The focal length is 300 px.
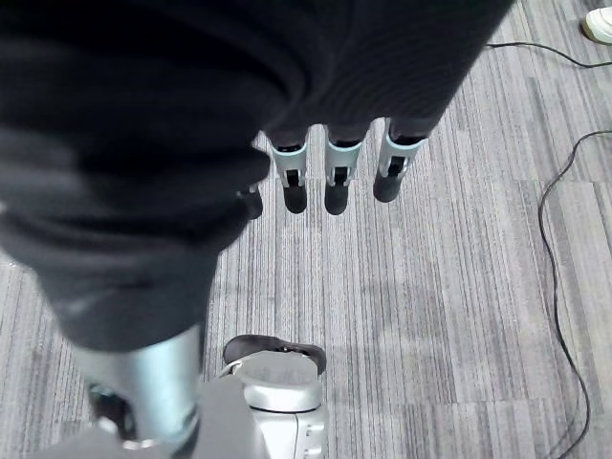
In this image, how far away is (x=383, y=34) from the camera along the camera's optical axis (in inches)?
2.43

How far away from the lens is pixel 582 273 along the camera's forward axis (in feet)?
2.110

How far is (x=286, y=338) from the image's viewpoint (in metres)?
0.584

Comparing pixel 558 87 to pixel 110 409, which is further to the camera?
pixel 558 87

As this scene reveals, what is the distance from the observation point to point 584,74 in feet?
2.503

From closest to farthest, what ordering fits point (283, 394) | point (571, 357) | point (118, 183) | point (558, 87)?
point (118, 183)
point (283, 394)
point (571, 357)
point (558, 87)

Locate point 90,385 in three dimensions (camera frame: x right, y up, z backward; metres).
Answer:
(-0.059, -0.041, -0.088)

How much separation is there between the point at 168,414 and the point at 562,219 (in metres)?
0.865

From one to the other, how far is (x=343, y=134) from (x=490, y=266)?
64.8 cm

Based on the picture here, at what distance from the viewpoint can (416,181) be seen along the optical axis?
675 mm

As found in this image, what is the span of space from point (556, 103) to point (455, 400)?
0.746m

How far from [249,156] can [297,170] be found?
10.6cm

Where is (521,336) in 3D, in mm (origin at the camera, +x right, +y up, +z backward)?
(466, -183, -610)

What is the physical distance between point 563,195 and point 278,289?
2.231ft

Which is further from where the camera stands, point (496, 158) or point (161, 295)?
point (496, 158)

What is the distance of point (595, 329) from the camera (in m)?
0.620

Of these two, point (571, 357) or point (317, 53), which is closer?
point (317, 53)

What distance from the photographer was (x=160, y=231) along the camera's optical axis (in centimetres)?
6.1

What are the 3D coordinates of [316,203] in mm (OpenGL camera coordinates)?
(55, 91, -642)

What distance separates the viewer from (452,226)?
2.131ft

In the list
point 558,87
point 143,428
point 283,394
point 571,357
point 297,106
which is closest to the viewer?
point 297,106

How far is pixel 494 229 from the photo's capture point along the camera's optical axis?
2.150ft

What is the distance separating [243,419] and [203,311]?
16.9cm
